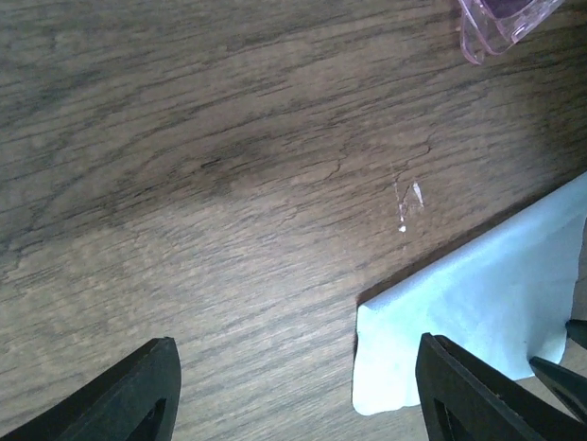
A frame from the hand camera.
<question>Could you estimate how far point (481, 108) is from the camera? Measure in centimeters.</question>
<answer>It's 17.2 centimeters away.</answer>
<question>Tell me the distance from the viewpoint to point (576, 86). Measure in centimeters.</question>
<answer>The camera is 18.5 centimeters from point (576, 86).</answer>
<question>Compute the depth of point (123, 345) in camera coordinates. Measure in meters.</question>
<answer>I'd estimate 0.147 meters.</answer>
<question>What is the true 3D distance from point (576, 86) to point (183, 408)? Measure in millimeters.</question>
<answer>The distance is about 244 millimeters.</answer>
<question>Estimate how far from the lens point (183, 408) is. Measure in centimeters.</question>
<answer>Around 16.0 centimeters.</answer>
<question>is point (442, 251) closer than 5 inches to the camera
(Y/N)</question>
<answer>N</answer>
